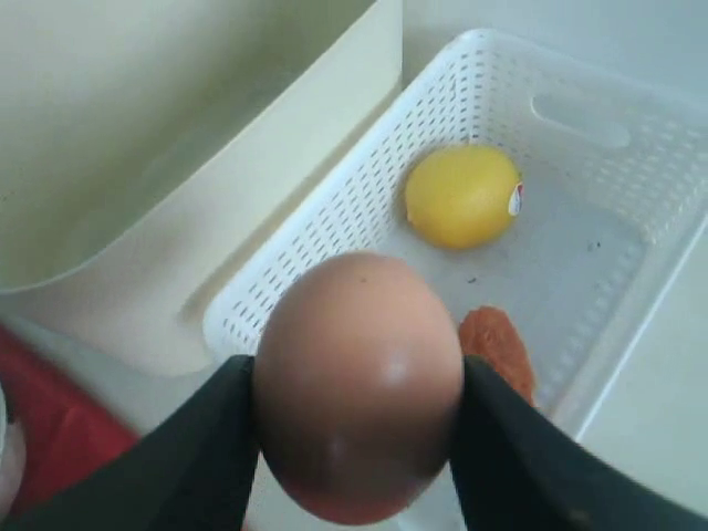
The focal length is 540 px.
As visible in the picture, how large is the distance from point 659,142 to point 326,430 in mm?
240

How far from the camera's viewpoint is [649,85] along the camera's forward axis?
25.4 centimetres

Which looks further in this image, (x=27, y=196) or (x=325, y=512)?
(x=27, y=196)

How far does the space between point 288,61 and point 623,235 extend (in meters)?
0.262

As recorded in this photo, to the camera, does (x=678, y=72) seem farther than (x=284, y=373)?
Yes

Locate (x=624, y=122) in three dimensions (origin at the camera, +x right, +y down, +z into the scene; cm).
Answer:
(13.3, -5.9, 26.9)

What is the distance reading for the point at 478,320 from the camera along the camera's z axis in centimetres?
27.7

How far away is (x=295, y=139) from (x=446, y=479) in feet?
0.576

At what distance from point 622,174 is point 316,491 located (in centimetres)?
25.8

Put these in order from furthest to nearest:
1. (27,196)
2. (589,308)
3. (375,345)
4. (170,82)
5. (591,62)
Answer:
(170,82), (27,196), (589,308), (591,62), (375,345)

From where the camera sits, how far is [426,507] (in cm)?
26.0

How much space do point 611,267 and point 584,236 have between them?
0.023 metres

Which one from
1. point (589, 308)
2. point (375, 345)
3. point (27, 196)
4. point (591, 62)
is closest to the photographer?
point (375, 345)

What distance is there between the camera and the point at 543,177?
33.3 cm

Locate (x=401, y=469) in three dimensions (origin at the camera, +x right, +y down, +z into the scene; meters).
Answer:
(0.009, 0.040, 0.096)

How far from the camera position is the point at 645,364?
27.9cm

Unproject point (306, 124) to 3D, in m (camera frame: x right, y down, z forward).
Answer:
(-0.020, -0.052, 0.238)

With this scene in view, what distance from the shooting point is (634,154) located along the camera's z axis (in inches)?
10.92

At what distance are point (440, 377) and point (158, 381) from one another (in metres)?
0.259

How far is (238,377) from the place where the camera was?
102mm

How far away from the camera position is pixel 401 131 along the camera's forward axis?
0.933 ft

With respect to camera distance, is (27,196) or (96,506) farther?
(27,196)

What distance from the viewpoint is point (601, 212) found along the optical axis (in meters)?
0.318
